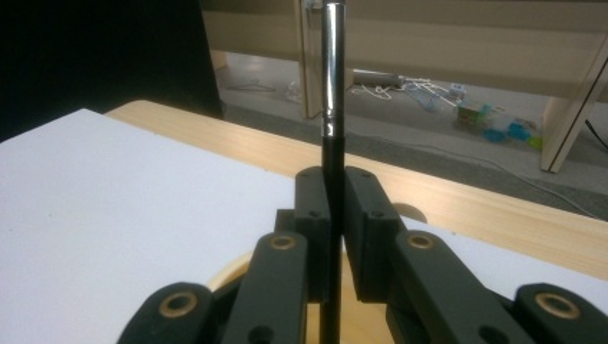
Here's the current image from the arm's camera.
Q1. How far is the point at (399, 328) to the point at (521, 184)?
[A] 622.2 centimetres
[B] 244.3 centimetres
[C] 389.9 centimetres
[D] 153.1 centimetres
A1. D

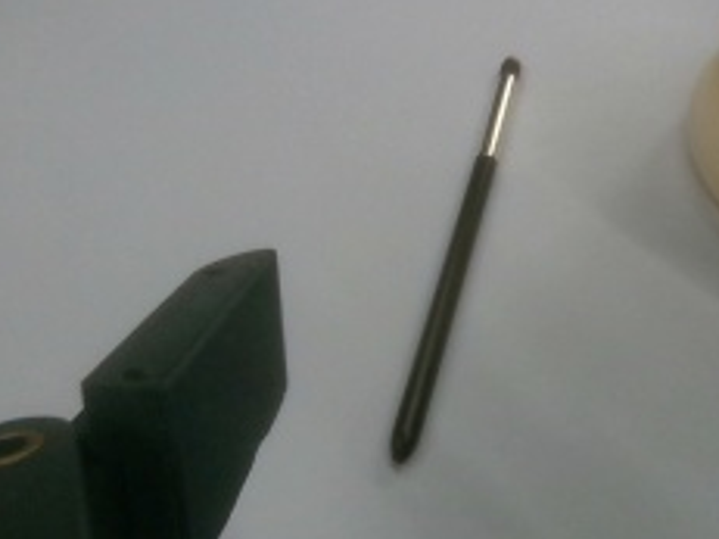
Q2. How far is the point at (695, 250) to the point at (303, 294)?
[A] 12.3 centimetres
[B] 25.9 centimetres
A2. A

